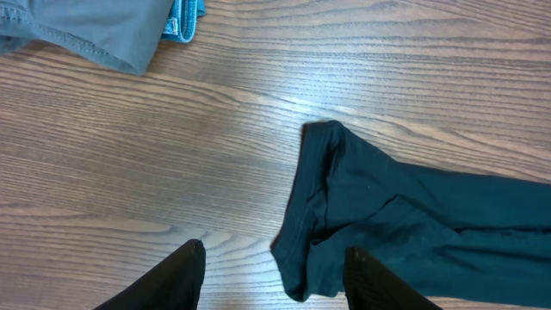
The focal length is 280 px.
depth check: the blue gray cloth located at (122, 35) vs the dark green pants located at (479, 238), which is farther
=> I'd go with the dark green pants.
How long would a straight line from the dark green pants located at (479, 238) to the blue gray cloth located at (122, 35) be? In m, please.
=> Looks like 0.421 metres.
